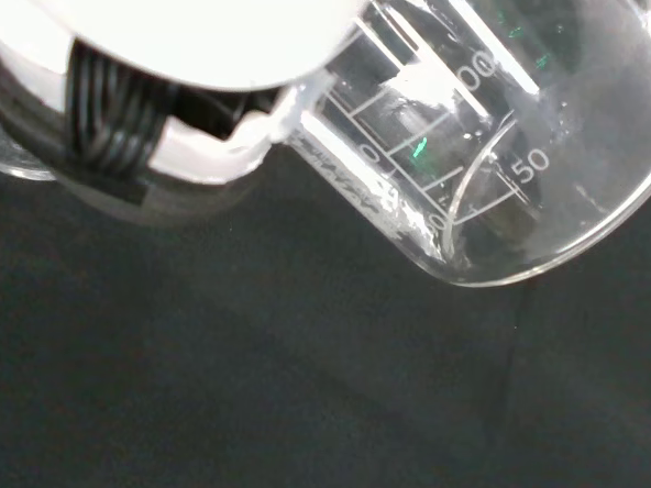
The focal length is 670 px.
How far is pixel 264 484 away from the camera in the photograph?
9.55 inches

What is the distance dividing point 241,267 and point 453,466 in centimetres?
12.6

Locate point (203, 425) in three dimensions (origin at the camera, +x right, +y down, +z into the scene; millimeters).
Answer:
(-42, 64, 236)

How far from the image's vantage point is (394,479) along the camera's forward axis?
0.889ft

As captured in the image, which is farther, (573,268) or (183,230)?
(573,268)

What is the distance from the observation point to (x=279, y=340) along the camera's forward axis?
257 millimetres

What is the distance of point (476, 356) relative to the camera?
12.05 inches

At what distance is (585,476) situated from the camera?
0.326 metres

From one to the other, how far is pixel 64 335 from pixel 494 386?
18.7 centimetres

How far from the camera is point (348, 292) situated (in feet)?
0.909

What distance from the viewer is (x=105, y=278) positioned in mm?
228

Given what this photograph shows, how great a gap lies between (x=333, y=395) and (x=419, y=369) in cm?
4.4

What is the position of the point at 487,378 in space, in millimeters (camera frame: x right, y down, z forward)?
(74, 61, 307)

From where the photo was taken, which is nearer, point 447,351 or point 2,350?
point 2,350

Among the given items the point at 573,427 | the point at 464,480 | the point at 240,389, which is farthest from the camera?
the point at 573,427

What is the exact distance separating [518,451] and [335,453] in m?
0.097

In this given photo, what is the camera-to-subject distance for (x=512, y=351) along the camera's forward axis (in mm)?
318

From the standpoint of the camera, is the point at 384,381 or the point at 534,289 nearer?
the point at 384,381

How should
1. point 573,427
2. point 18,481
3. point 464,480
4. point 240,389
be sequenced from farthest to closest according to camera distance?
point 573,427 → point 464,480 → point 240,389 → point 18,481

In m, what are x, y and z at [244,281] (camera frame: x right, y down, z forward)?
(-0.031, 0.014, 0.254)

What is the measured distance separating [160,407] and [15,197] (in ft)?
0.275

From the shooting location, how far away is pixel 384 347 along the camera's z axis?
28.1 cm

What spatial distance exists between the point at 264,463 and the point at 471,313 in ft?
0.393
